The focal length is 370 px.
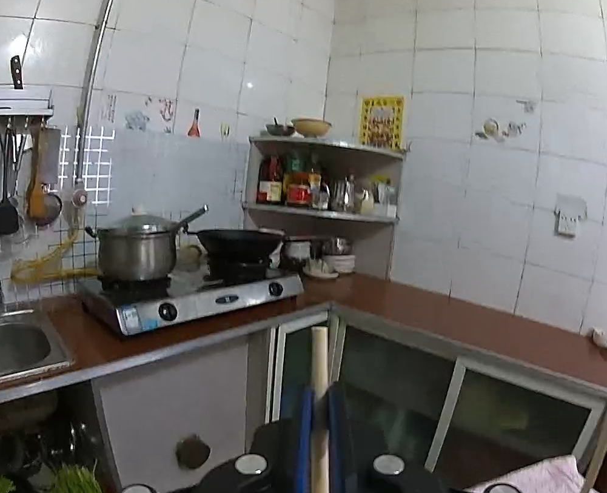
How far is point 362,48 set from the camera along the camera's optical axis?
1.912m

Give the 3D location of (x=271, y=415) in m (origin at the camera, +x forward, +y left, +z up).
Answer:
(1.245, 0.120, -0.602)

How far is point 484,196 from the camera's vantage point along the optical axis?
1559 mm

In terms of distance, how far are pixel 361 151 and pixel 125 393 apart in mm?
1468

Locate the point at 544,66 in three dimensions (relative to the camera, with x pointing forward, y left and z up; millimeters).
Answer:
(1306, -1076, 870)

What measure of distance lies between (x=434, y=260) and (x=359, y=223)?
17.66 inches

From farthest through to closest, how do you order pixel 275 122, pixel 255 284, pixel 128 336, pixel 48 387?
1. pixel 275 122
2. pixel 255 284
3. pixel 128 336
4. pixel 48 387

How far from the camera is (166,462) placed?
3.199 ft

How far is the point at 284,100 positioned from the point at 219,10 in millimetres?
606

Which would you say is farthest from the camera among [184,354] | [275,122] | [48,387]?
[275,122]

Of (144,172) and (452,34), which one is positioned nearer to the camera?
(144,172)

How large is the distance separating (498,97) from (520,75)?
6.58 inches

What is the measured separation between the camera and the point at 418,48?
170.2cm

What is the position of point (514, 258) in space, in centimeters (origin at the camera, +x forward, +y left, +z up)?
(147.5, -93.4, -2.8)

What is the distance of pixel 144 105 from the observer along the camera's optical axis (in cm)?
128.4

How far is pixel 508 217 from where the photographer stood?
58.61 inches

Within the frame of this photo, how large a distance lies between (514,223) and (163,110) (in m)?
1.549

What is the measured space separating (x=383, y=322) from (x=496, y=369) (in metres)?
0.429

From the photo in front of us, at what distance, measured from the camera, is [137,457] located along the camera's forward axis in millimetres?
875

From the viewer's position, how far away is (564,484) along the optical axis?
1.390 feet

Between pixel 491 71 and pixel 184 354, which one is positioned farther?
pixel 491 71

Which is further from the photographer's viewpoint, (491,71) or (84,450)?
(491,71)

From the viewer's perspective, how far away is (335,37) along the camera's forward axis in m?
2.026
